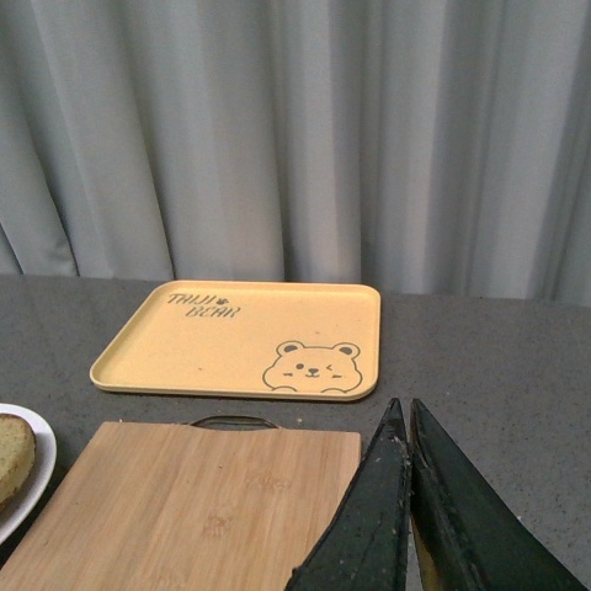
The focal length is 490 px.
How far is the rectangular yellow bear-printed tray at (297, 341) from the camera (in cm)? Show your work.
Real size ≈ 31.4 cm
Edge pixels: (116, 336), (378, 343)
Size in the image = sqrt((378 - 116)^2 + (343 - 336)^2) = 262 px
Depth = focal length * real size / size in the image = 490 * 31.4 / 262 = 58.7 cm
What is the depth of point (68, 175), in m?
0.655
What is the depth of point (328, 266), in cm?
69.7
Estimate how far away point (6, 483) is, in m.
0.349
